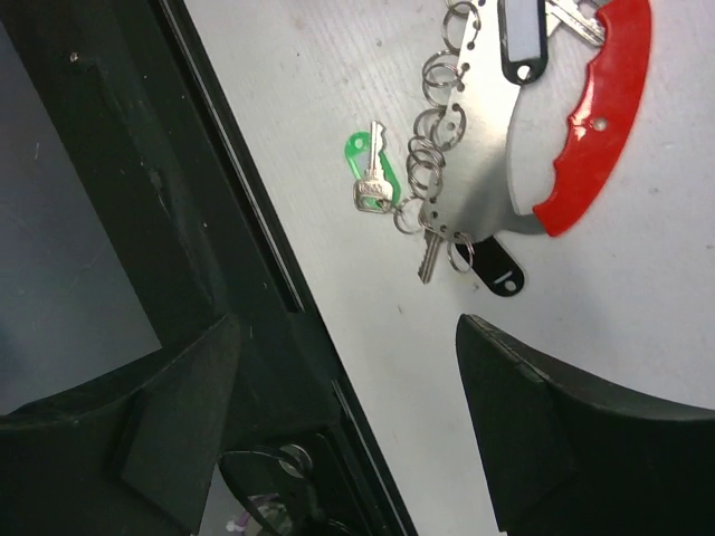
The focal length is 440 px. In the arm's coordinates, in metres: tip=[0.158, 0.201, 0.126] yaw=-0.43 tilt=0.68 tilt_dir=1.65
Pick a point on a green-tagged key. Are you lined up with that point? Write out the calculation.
Green-tagged key: at (359, 142)
Spot straight below the gripper: (428, 242)
Gap right in the picture ~ -0.045 m
Gap up in the picture ~ 0.057 m
Picture right, in the arm's axes = (cos(yaw), sin(yaw)) = (cos(-0.43), sin(-0.43)) = (0.909, -0.417)
Picture up, in the arm's axes = (-sin(yaw), cos(yaw)) = (0.417, 0.909)
Move = gap right * picture right + gap up * picture up = -0.045 * (0.909, -0.417) + 0.057 * (0.417, 0.909) = (-0.017, 0.071) m
Goal = tip + move = (0.158, 0.201) + (-0.017, 0.071) = (0.141, 0.272) m
Distance to move = sqrt((-0.017)**2 + 0.071**2) = 0.073 m
Lined up (within 0.02 m)? 0.073 >= 0.02, so no
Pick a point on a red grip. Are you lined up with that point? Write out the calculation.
Red grip: at (601, 120)
Spot straight below the gripper: (428, 242)
Gap right in the picture ~ 0.083 m
Gap up in the picture ~ 0.069 m
Picture right, in the arm's axes = (cos(yaw), sin(yaw)) = (cos(-0.43), sin(-0.43)) = (0.909, -0.417)
Picture up, in the arm's axes = (-sin(yaw), cos(yaw)) = (0.417, 0.909)
Move = gap right * picture right + gap up * picture up = 0.083 * (0.909, -0.417) + 0.069 * (0.417, 0.909) = (0.104, 0.028) m
Goal = tip + move = (0.158, 0.201) + (0.104, 0.028) = (0.262, 0.229) m
Distance to move = sqrt(0.104**2 + 0.028**2) = 0.108 m
Lined up (within 0.02 m)? 0.108 >= 0.02, so no
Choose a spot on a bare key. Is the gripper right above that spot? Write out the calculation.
Bare key: at (432, 239)
Spot straight below the gripper: (428, 242)
Gap right in the picture ~ 0.002 m
Gap up in the picture ~ 0.002 m
Picture right, in the arm's axes = (cos(yaw), sin(yaw)) = (cos(-0.43), sin(-0.43)) = (0.909, -0.417)
Picture up, in the arm's axes = (-sin(yaw), cos(yaw)) = (0.417, 0.909)
Move = gap right * picture right + gap up * picture up = 0.002 * (0.909, -0.417) + 0.002 * (0.417, 0.909) = (0.003, 0.001) m
Goal = tip + move = (0.158, 0.201) + (0.003, 0.001) = (0.161, 0.202) m
Distance to move = sqrt(0.003**2 + 0.001**2) = 0.003 m
Lined up (within 0.02 m)? 0.003 < 0.02, so yes
